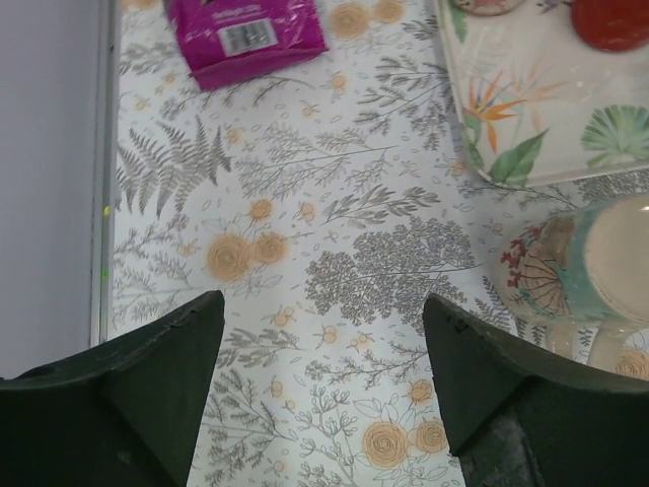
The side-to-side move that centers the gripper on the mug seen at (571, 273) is 14 centimetres to the right.
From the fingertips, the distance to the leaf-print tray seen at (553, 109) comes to 33 centimetres.
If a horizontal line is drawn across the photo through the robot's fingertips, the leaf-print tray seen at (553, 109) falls above it.
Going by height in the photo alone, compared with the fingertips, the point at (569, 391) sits lower.
